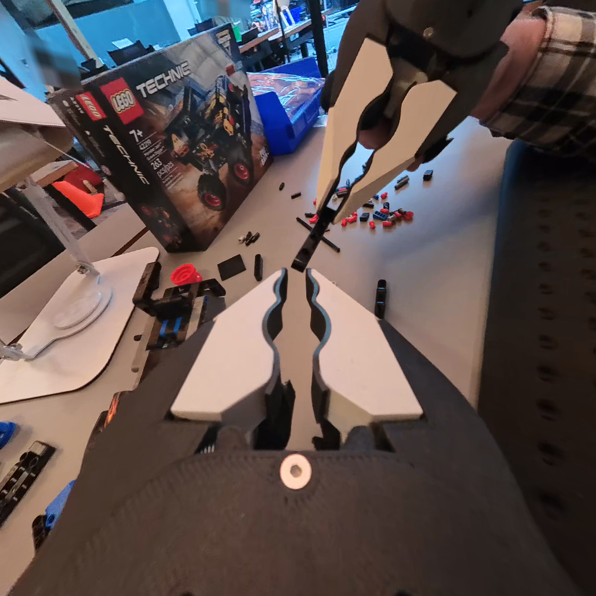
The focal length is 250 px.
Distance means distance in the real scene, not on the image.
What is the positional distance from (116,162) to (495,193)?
1.353ft

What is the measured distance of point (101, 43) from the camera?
4.793 metres

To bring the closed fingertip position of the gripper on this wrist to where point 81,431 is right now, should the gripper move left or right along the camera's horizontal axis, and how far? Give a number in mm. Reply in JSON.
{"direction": "left", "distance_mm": 193}

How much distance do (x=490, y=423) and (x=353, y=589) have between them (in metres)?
0.150

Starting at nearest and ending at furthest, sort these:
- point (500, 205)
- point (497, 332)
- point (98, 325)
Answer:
point (497, 332)
point (500, 205)
point (98, 325)

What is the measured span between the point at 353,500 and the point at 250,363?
4.4 cm

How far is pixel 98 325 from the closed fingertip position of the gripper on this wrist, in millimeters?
293

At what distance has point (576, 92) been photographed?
20.2cm

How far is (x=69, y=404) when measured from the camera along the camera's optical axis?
0.246 metres

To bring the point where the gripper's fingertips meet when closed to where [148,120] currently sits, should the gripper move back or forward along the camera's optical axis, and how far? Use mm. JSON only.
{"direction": "forward", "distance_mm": 110}

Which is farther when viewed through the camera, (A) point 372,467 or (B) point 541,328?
(B) point 541,328

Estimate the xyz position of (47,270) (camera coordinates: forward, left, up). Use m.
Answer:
(0.448, 0.448, 0.049)

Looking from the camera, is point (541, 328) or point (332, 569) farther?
point (541, 328)

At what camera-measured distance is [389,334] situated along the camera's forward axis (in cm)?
8.8

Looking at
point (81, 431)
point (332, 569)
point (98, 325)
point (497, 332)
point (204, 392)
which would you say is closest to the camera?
point (332, 569)

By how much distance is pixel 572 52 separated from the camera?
19.1 cm

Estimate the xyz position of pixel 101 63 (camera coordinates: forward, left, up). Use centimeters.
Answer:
(447.8, 351.6, 420.6)

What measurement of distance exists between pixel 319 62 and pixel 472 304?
5.027 ft

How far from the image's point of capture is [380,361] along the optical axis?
0.255 feet

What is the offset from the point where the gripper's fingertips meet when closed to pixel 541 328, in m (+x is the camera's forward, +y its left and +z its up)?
(0.007, -0.154, -0.035)

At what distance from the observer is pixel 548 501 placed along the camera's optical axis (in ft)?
0.371

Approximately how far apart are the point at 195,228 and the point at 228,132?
0.157m

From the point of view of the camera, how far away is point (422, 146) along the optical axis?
0.513 ft

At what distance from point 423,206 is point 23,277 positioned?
1471mm

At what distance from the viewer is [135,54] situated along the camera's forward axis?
2388mm

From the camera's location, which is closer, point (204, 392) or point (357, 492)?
point (357, 492)

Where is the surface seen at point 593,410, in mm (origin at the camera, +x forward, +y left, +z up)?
(128, -151, -58)
